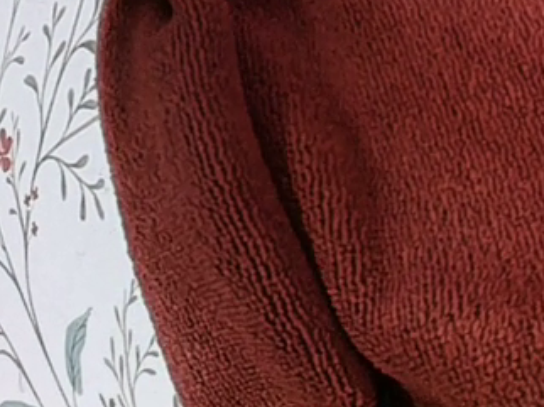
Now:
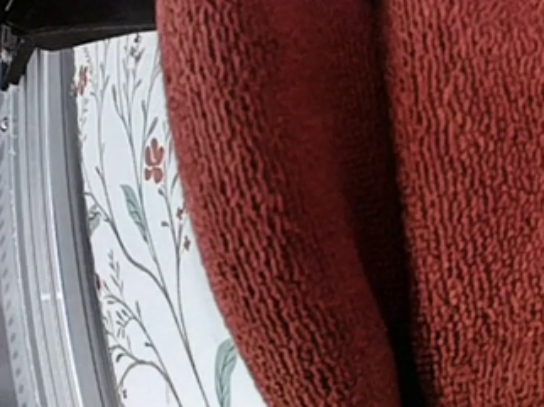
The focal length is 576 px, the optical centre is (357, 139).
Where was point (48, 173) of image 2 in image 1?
out of view
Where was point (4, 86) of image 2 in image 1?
out of view
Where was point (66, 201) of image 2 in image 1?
out of view
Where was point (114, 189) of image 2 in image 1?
out of view
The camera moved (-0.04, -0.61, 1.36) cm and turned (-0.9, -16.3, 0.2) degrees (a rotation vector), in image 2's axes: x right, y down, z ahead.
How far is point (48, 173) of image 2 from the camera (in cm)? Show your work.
Same point in image 1: out of view, so can't triangulate
Depth ≈ 27.5 cm
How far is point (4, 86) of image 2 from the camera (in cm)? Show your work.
Same point in image 1: out of view, so can't triangulate
Depth ≈ 34.7 cm
